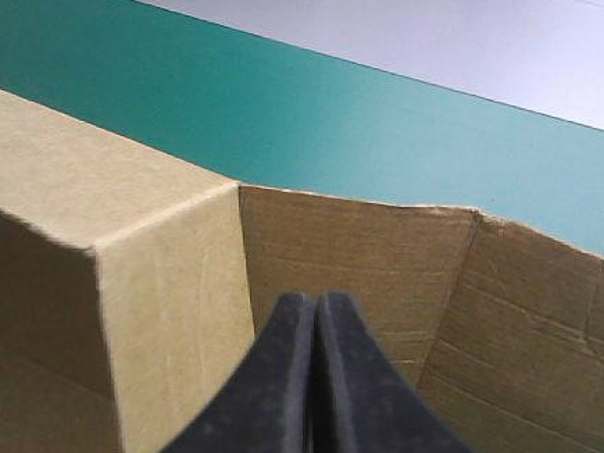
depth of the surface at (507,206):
0.633 m
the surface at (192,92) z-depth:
0.695 m
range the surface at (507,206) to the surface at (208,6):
1.368 m
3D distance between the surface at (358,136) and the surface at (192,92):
0.177 m
